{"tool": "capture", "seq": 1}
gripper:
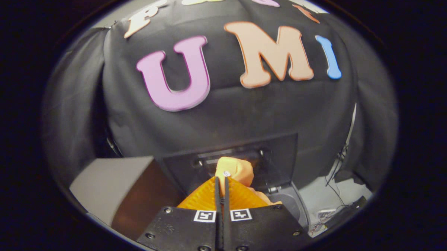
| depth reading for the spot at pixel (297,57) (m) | 0.325 |
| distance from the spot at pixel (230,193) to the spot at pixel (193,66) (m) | 0.420 |
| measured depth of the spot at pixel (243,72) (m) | 0.374 |
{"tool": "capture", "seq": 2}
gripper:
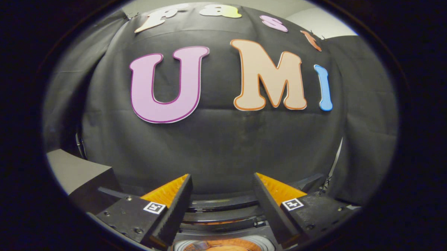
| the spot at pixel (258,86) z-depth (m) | 0.365 |
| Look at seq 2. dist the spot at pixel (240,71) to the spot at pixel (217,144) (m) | 0.289 |
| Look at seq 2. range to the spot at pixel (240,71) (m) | 0.363 |
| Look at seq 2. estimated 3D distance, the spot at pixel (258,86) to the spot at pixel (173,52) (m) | 0.323 |
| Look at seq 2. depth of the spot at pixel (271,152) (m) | 0.418 |
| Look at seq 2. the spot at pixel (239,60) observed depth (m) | 0.358 |
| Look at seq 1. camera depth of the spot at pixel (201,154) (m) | 0.276 |
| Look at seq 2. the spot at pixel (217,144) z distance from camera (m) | 0.389 |
